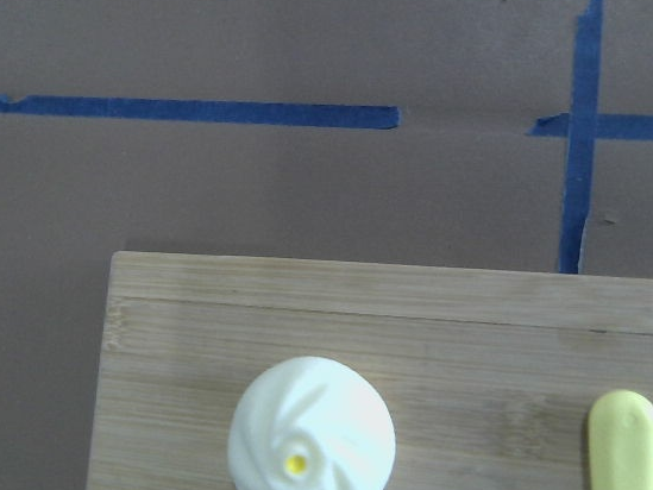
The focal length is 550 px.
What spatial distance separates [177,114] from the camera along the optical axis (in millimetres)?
253

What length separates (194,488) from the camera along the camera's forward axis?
0.211 metres

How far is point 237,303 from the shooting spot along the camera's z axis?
0.218 m

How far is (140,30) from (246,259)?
0.129 m

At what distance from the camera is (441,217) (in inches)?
8.75

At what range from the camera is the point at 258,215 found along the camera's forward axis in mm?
239

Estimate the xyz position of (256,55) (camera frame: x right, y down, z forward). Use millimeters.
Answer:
(-32, -85, 248)

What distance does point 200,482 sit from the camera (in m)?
0.211

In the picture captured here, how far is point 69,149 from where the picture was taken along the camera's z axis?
0.865ft

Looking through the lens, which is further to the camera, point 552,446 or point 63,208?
point 63,208

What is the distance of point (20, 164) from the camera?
0.269 metres

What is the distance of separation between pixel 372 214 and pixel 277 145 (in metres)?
0.052

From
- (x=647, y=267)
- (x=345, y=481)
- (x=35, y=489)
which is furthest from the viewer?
(x=35, y=489)

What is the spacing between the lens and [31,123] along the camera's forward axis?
0.886 feet

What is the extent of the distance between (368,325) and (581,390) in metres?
0.077

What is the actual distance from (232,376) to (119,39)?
0.555 feet

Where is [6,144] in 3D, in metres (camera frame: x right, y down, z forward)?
(-0.157, -0.049, 0.272)

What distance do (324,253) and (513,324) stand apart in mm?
80

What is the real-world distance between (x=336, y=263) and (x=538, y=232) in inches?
3.14

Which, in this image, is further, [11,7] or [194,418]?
[11,7]

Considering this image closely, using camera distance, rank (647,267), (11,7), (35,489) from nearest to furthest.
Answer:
(647,267)
(35,489)
(11,7)

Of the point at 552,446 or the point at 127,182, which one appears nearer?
the point at 552,446

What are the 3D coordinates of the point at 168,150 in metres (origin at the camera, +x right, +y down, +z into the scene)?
(-0.072, -0.043, 0.252)
